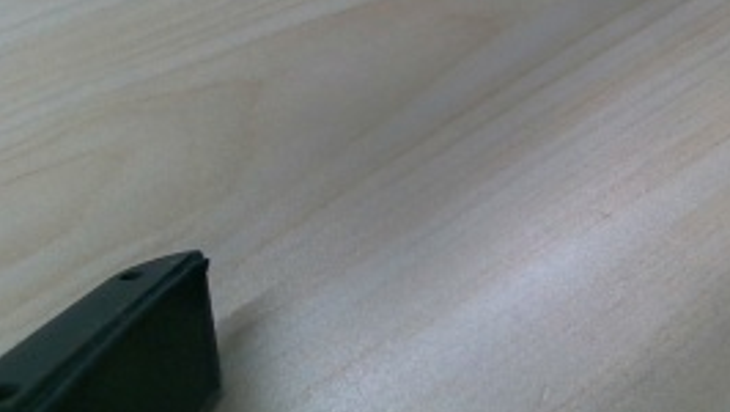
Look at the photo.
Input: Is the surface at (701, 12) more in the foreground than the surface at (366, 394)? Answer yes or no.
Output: no
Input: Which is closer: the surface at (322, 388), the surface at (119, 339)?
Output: surface at (119, 339)
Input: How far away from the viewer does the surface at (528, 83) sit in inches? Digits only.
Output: 4.9
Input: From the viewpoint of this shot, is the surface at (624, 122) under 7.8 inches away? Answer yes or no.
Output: yes
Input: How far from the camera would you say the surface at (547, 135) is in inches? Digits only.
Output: 4.6
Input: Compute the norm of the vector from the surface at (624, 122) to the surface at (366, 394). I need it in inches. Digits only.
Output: 2.9
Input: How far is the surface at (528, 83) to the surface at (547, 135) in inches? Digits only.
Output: 0.5
